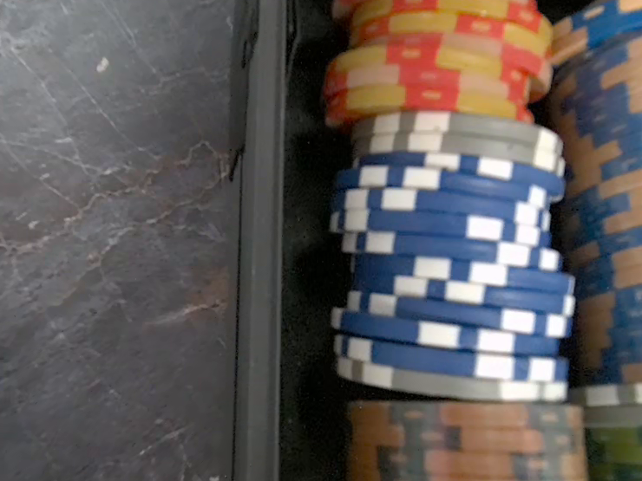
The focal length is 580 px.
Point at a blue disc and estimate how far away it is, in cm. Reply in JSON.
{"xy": [444, 362], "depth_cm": 8.9}
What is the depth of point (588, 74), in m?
0.11
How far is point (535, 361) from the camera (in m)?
0.09
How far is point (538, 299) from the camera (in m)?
0.09
